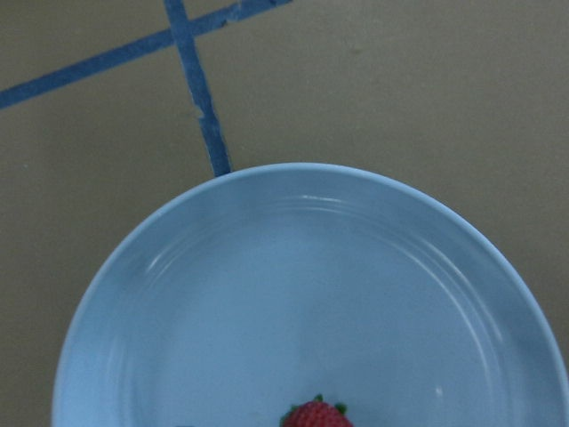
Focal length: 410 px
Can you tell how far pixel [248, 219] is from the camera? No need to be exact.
185 mm
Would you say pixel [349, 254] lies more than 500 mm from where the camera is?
no
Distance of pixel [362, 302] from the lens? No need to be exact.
182 mm
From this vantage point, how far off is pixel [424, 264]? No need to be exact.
180 mm
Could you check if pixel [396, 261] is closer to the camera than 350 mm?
yes
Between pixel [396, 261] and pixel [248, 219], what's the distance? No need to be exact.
68 mm
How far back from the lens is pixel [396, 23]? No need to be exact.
200 mm
